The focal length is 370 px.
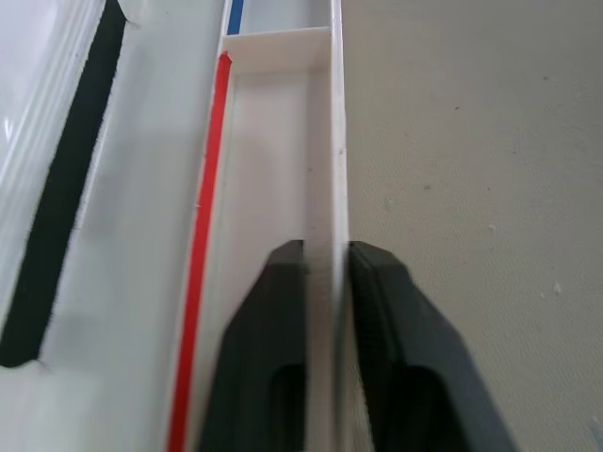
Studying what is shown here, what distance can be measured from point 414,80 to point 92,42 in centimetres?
10.7

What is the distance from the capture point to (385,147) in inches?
4.66

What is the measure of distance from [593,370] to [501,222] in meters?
0.04

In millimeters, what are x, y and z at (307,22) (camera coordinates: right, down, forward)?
(2, -72, 127)

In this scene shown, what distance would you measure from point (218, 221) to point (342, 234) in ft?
0.13

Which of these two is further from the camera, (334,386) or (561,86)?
(561,86)

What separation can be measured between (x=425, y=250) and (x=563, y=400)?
49 millimetres

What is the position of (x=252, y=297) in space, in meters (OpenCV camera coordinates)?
(-0.009, 0.013, 0.071)

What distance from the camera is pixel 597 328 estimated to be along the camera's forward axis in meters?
0.10

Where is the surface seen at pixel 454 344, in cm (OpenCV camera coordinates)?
(2.7, 2.0, 6.4)

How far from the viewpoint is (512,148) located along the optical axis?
0.12m

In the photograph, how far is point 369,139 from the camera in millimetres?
120

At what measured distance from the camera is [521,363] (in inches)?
3.69

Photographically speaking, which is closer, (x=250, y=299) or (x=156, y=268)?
(x=250, y=299)

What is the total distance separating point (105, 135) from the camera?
0.12m

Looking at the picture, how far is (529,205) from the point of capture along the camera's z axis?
10.9cm

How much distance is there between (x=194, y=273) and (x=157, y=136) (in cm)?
5.0

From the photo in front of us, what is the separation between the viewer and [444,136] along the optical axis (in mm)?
119

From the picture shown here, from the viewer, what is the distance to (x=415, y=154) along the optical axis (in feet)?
0.38

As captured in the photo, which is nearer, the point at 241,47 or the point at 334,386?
the point at 334,386
